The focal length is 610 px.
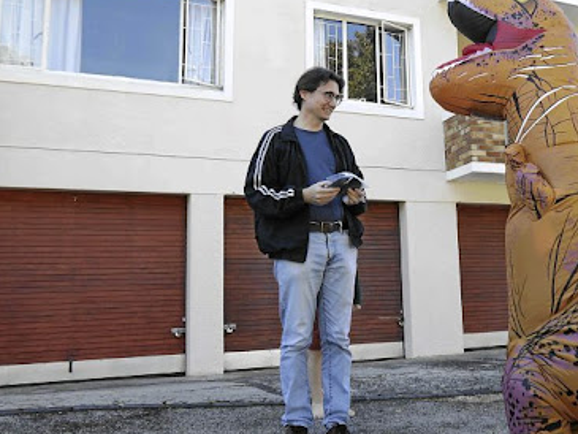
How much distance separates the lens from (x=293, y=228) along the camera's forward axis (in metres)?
3.18

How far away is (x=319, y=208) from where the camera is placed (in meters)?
3.26

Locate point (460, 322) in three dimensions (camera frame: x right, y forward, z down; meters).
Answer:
(2.36, 8.36, 1.44)

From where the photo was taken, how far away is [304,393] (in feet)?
10.5

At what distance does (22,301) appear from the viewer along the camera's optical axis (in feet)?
22.6

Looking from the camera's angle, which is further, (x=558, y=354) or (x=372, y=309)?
(x=372, y=309)

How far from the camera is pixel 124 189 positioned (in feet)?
23.6

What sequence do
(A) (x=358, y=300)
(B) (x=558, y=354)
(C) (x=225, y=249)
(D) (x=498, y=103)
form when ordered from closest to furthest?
1. (B) (x=558, y=354)
2. (D) (x=498, y=103)
3. (A) (x=358, y=300)
4. (C) (x=225, y=249)

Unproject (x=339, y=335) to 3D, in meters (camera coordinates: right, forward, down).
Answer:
(0.27, 3.27, 0.62)

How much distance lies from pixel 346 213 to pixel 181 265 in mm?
4498

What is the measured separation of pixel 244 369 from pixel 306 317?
456cm

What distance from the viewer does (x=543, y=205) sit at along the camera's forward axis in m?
2.59

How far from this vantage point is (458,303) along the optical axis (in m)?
8.39

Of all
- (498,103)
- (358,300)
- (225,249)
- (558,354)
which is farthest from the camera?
(225,249)

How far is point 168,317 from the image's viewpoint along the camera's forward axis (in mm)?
7382

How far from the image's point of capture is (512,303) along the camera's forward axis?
2736 mm

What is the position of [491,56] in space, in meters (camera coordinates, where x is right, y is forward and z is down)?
(0.99, 2.91, -0.79)

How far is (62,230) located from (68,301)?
800mm

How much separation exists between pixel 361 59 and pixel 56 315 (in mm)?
5101

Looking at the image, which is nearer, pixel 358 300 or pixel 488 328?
pixel 358 300

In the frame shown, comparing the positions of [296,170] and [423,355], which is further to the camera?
[423,355]

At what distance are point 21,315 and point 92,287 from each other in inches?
30.3

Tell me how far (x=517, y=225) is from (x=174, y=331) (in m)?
5.38
